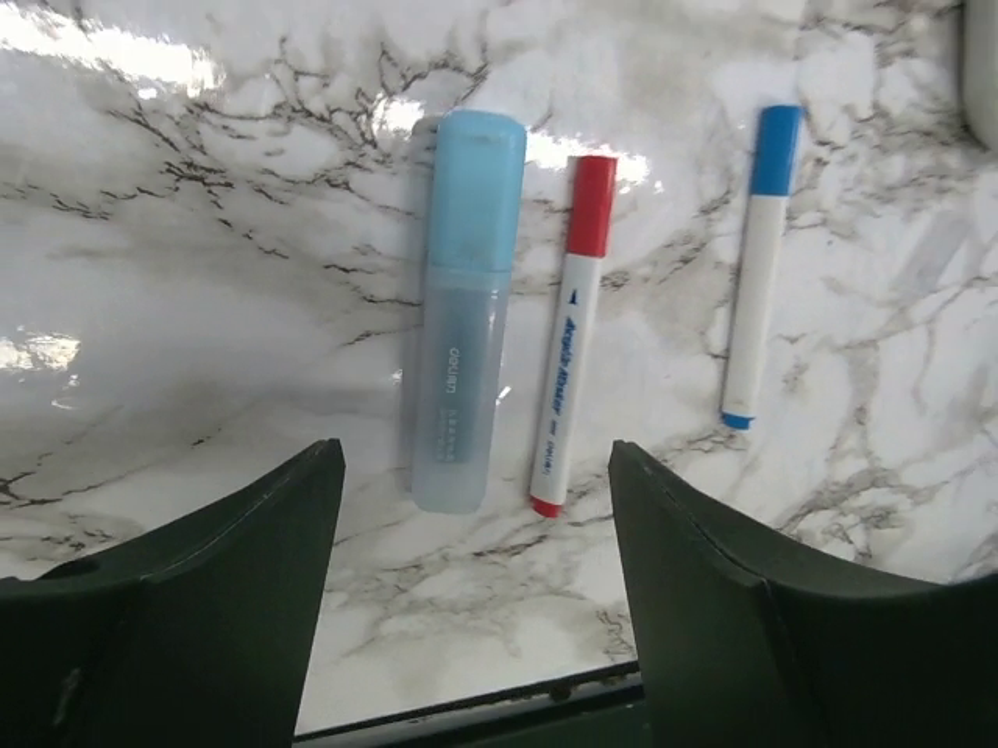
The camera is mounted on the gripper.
(1) The red cap near 598,170: how wide? (Unit: m)
Solution: 0.012 m
(2) How much length does the red cap near 598,170 have? (Unit: m)
Solution: 0.030 m
(3) What's the distance between the blue pen near 782,120 and the red cap near 598,170? (Unit: m)
Solution: 0.077 m
(4) From where this photo was taken, how far away is the blue pen near 782,120? (Unit: m)
Solution: 0.212 m
